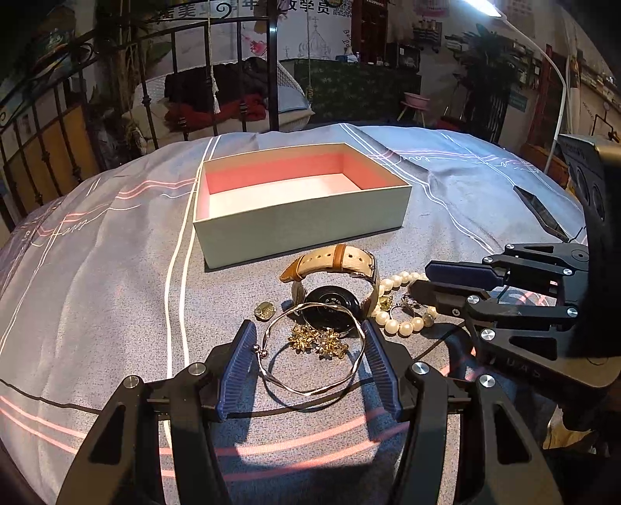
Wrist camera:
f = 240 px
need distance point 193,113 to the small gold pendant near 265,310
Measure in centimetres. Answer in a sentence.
A straight line from point 193,113 to the small gold pendant near 265,310 would be 138 cm long.
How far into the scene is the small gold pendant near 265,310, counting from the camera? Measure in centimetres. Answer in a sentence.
The distance from the camera to the small gold pendant near 265,310 is 16 cm.
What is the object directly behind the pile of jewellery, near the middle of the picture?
It is an open, empty rectangular box with a pink inside.
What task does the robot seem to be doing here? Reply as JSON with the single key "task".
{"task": "picking up jewellery and accessories, probably to put them away"}
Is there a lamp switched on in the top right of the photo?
Yes, it's lit.
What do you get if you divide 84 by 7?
Dividing 84 by 7 gives 12.
